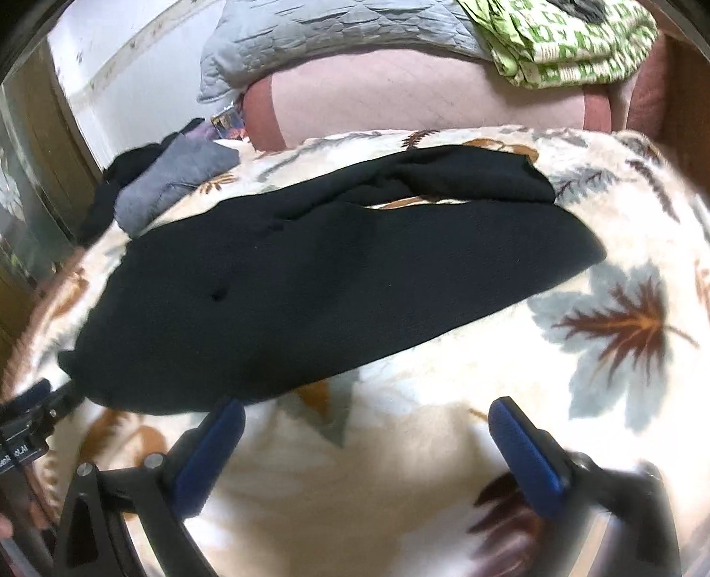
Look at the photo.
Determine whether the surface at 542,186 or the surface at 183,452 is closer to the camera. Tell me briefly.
Looks like the surface at 183,452.
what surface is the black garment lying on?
It's on a soft cream blanket with a brown and grey leaf print.
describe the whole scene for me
A black garment, folded lengthwise, is spread out in front of an open gripper with blue pads. Behind it on the left are crumpled grey and black clothes, and at the back there's a pink cushion or bolster with a grey quilted item and a green-and-white patterned cloth on top. A wall and part of a wooden piece of furniture show at the left.
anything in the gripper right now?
No, the jaws are open and empty.
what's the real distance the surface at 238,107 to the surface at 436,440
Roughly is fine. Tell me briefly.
681 millimetres
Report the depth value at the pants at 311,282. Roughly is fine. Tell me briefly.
It's roughly 202 millimetres from the lens.
